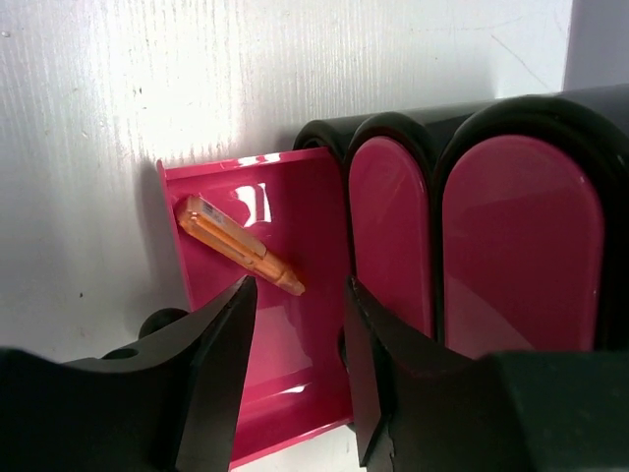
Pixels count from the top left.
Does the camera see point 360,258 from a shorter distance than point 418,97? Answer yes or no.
yes
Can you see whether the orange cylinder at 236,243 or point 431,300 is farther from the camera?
orange cylinder at 236,243
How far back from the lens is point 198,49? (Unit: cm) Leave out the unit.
19.9
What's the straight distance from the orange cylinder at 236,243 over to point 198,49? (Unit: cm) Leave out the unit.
10.3
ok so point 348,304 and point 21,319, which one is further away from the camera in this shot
point 21,319
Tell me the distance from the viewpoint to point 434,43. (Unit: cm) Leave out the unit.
27.0
